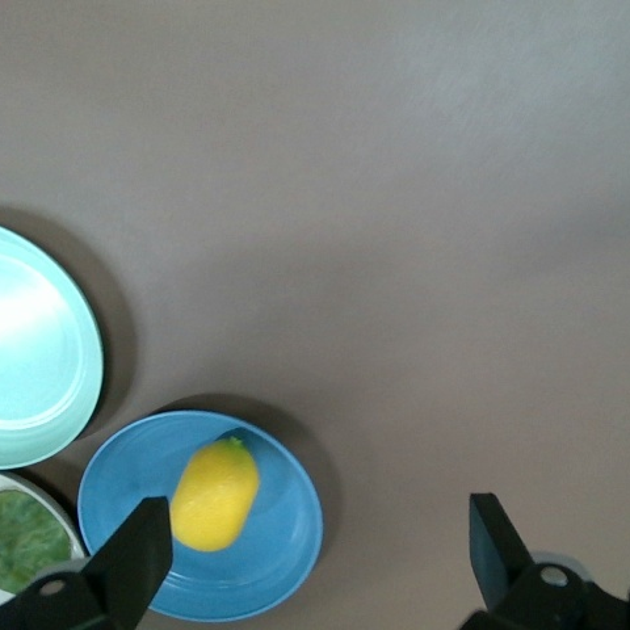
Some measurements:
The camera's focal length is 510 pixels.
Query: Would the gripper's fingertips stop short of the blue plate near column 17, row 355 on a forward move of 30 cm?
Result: no
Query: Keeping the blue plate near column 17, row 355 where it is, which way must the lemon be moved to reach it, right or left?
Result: left
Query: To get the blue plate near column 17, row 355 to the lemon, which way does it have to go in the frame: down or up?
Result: down
